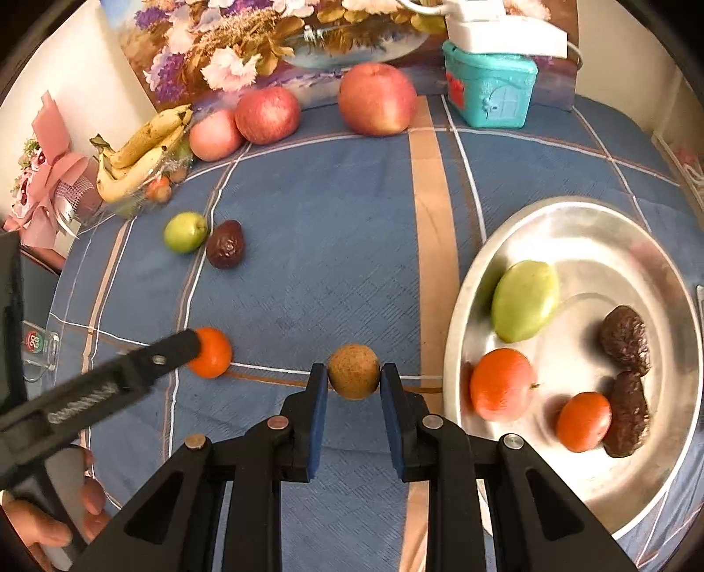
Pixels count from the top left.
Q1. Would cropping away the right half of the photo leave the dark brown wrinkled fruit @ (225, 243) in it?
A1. yes

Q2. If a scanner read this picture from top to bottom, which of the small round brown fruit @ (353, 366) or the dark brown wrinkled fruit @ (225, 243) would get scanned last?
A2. the small round brown fruit

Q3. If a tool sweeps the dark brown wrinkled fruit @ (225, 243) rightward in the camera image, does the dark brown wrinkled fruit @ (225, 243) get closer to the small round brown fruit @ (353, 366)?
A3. yes

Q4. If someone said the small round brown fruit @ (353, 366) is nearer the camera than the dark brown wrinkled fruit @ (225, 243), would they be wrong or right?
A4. right

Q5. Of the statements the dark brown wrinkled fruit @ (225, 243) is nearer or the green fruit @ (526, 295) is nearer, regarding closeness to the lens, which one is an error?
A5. the dark brown wrinkled fruit is nearer

